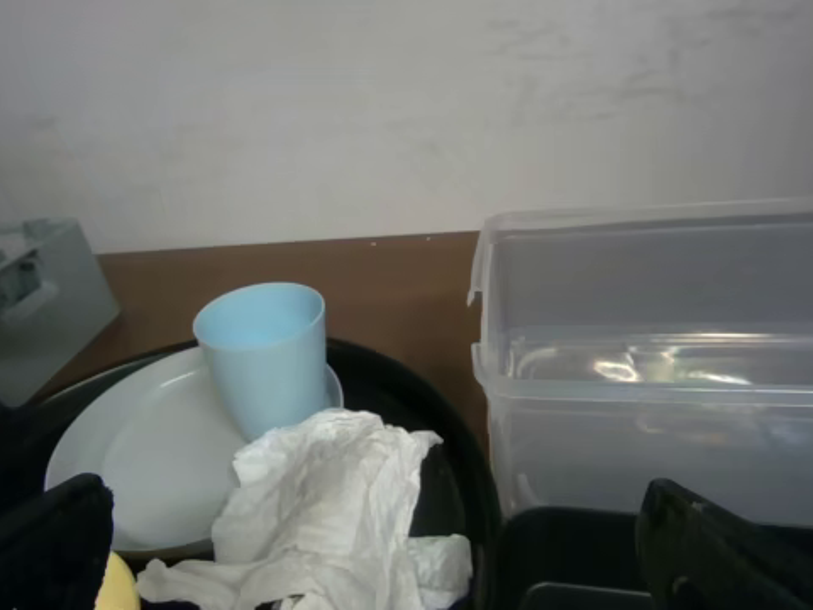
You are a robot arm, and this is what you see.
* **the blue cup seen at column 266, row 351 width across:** 2.6 inches
